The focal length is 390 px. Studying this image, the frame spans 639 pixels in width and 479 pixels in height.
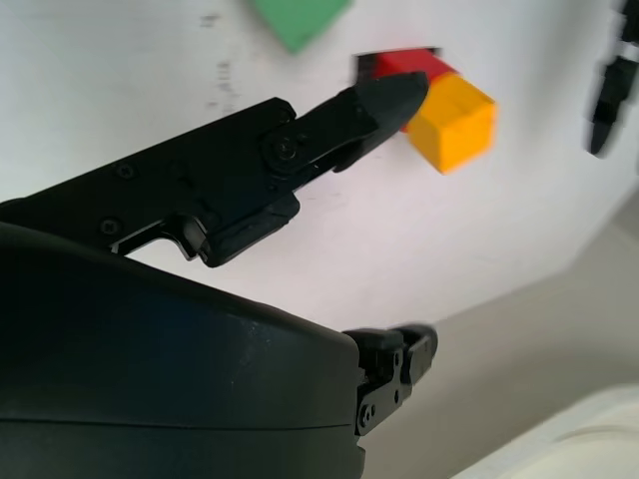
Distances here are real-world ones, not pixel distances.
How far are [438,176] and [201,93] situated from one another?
29.4cm

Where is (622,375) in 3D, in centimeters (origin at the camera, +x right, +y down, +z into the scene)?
(79.1, 36.3, 104.3)

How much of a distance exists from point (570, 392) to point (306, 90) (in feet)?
3.567

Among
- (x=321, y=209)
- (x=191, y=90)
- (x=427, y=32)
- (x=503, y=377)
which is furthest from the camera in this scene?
(x=503, y=377)

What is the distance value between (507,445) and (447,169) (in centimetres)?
67.5

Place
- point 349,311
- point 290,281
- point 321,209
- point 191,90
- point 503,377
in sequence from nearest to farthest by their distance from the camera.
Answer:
point 191,90 → point 321,209 → point 290,281 → point 349,311 → point 503,377

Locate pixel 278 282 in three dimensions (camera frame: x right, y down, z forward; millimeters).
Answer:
(-64, 55, 510)

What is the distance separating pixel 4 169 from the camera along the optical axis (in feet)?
0.901

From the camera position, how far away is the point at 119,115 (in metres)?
0.277

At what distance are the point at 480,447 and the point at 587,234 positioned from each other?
0.553 meters

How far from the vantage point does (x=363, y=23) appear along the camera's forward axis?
0.967 feet

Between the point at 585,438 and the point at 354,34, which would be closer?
the point at 354,34

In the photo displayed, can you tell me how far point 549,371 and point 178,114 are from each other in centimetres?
113.4

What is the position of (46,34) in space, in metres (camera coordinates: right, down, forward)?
(-0.165, -0.121, 0.228)

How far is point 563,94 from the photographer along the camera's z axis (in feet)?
1.466

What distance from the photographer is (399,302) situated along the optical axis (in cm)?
69.9

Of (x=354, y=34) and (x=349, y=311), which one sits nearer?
(x=354, y=34)

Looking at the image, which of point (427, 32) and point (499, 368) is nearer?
point (427, 32)

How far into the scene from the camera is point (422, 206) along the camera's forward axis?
505 mm

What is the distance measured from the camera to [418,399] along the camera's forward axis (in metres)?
1.011

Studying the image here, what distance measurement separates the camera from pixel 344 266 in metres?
0.544

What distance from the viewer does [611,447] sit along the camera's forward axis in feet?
2.925

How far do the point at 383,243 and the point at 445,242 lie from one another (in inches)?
4.92
